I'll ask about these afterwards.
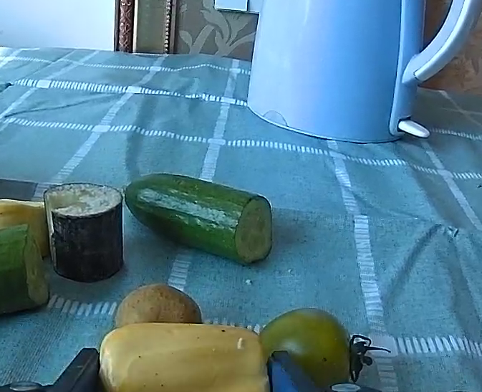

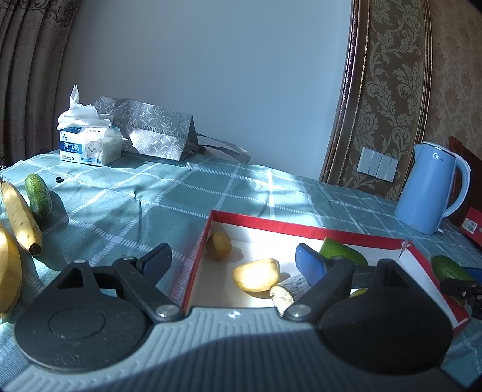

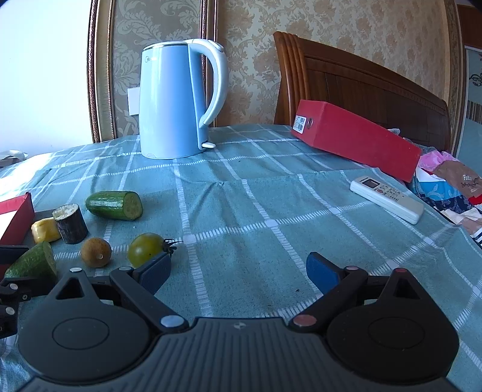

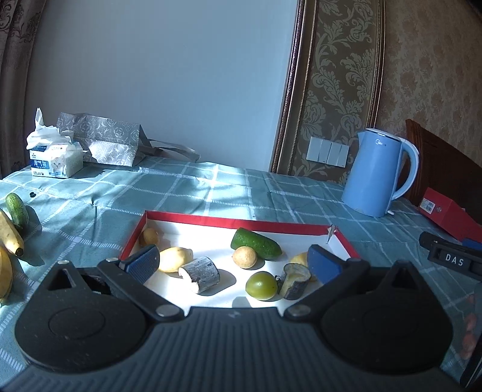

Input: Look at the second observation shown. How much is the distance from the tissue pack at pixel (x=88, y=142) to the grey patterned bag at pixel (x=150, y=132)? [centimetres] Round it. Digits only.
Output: 17
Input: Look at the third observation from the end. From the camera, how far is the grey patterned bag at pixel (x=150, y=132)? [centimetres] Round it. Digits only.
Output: 52
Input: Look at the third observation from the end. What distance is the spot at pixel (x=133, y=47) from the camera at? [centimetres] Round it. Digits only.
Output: 72
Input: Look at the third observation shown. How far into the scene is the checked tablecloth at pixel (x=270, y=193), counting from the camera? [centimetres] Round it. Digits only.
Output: 30
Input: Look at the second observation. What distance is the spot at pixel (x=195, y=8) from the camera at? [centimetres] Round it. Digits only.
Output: 66
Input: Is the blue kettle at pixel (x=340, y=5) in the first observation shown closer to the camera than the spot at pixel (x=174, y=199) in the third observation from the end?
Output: no
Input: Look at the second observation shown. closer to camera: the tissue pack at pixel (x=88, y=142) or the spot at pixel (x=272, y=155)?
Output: tissue pack at pixel (x=88, y=142)
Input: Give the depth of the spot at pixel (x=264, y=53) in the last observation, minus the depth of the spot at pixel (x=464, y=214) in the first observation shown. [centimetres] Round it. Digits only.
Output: 35
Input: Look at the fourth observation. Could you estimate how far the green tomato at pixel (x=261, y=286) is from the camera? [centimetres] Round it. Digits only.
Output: 23
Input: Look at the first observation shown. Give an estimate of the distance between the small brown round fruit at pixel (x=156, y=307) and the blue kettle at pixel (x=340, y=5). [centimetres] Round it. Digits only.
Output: 31
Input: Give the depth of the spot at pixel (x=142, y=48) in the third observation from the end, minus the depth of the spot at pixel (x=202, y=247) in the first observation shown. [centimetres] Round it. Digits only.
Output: 47
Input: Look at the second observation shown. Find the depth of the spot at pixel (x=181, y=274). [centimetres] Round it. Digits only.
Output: 20
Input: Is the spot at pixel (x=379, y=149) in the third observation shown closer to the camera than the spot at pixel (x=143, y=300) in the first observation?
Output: no
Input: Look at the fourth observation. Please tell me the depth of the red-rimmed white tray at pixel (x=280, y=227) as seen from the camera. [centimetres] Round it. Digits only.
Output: 36
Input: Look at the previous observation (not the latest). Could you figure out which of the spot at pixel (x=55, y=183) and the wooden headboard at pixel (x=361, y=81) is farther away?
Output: wooden headboard at pixel (x=361, y=81)
